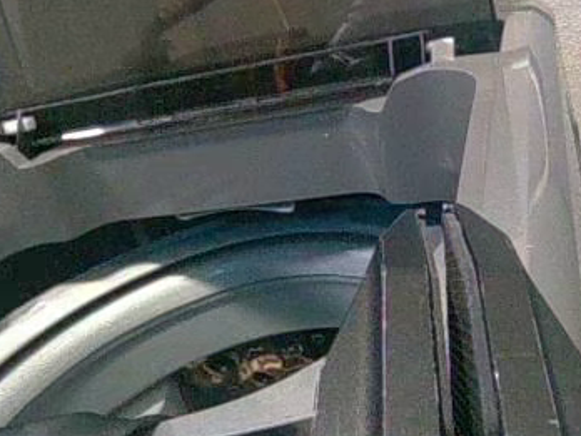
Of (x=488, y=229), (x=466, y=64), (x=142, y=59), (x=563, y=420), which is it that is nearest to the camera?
(x=563, y=420)

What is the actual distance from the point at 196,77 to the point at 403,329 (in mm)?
408

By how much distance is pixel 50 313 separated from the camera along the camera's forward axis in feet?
1.815

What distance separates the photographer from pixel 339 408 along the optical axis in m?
0.075

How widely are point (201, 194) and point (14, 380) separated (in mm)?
192

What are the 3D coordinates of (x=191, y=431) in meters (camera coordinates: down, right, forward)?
(0.048, -0.022, 0.164)

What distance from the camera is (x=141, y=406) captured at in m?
0.593

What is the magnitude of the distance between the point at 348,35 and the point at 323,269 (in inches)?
7.11

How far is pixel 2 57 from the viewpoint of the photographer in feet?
1.749

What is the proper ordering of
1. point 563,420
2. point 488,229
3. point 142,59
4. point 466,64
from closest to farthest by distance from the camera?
point 563,420 < point 488,229 < point 466,64 < point 142,59

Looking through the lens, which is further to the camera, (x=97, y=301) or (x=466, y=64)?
(x=97, y=301)

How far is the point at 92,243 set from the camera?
564mm

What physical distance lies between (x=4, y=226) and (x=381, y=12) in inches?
13.10

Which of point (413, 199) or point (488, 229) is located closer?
point (488, 229)

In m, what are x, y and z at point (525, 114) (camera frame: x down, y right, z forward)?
(-0.044, 0.101, 0.277)

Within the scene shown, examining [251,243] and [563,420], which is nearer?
[563,420]

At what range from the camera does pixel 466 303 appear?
84mm

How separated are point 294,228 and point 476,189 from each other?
0.956ft

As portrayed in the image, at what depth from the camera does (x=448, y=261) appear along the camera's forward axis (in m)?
0.092

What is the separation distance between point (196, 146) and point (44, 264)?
0.180 metres

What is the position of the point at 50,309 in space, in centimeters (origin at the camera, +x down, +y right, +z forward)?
(6.9, -18.4, 55.6)

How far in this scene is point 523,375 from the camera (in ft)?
0.241

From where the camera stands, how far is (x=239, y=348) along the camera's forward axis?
1.905 feet
